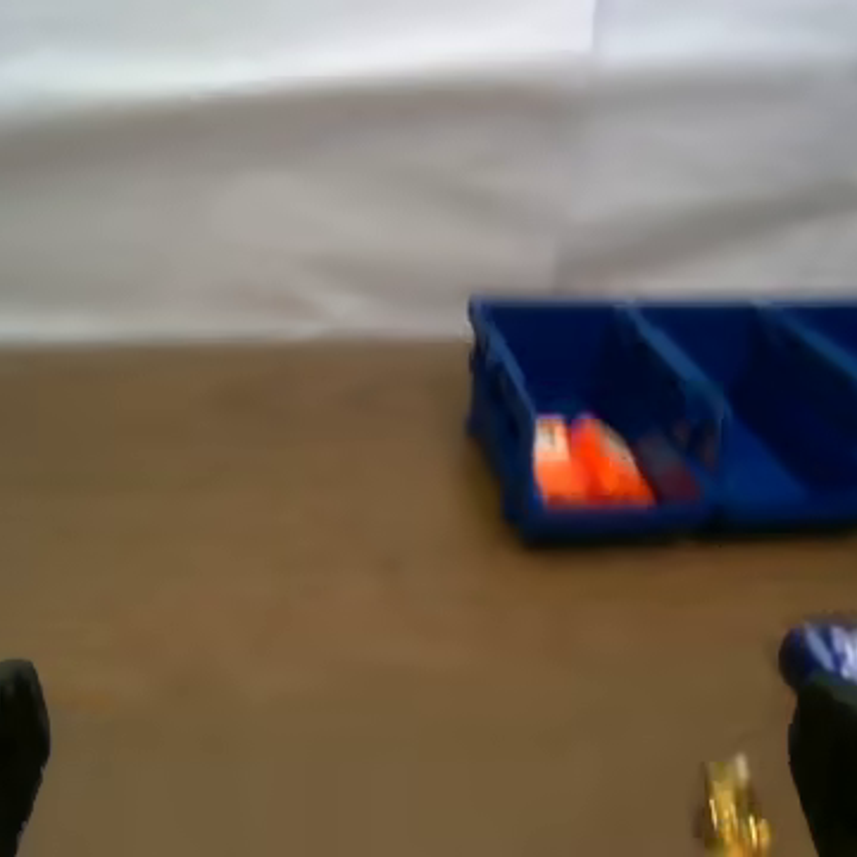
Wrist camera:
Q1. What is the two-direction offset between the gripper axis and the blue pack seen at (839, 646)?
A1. right by 169 millimetres, down by 147 millimetres

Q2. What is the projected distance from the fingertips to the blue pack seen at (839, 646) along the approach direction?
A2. 184 millimetres

